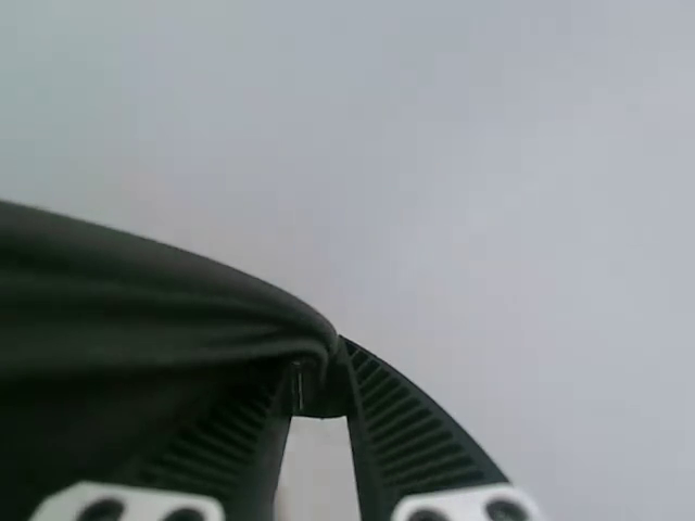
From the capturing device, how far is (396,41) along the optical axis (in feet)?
1.406

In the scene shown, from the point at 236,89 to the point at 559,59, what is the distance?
285 mm

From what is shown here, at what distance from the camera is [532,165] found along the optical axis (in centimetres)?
44.4

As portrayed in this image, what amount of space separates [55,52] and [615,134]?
1.659 feet

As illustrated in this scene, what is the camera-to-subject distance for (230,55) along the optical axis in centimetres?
44.1

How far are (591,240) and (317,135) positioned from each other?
267 millimetres

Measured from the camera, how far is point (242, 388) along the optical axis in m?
0.107

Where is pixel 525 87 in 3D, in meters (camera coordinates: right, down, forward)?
(0.159, -0.148, 0.433)

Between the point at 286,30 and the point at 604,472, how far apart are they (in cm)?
50.9

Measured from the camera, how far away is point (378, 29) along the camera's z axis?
0.427 metres

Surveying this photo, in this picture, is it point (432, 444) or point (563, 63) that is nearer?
point (432, 444)

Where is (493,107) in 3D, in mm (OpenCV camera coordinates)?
(133, -132, 438)

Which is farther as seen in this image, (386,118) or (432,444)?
(386,118)

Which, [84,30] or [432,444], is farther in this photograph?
[84,30]

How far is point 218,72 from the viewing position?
445 mm

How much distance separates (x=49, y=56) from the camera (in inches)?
17.74

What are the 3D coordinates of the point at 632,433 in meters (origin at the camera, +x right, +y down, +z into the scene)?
(0.273, 0.167, 0.467)

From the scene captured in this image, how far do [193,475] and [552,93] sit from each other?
1.462 ft

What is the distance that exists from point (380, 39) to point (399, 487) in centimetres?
41.5

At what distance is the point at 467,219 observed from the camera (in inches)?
18.02

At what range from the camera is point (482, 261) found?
462 mm
